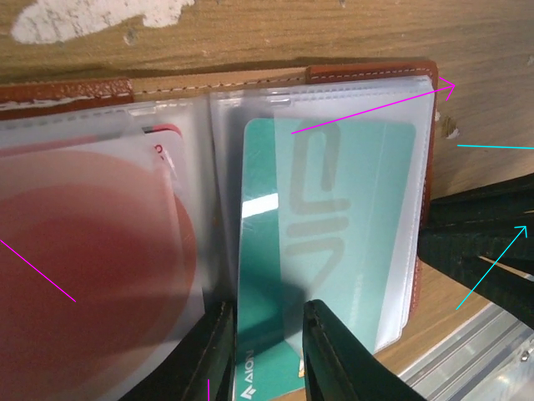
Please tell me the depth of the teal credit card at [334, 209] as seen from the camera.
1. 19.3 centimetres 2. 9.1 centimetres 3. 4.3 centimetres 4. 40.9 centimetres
2
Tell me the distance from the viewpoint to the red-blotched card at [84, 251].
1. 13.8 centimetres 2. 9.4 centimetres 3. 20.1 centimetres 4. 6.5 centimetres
4
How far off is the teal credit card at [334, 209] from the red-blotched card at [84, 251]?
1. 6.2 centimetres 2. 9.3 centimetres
1
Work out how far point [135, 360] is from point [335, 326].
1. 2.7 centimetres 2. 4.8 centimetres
2
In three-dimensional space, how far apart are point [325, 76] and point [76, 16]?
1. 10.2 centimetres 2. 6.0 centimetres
2
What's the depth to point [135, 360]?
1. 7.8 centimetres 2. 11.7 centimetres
1
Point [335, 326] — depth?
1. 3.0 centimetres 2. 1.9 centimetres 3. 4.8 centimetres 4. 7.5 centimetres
4
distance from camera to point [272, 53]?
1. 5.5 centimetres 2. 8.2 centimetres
2
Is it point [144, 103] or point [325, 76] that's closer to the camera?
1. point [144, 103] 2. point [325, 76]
1
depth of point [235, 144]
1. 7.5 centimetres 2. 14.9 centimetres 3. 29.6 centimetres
1
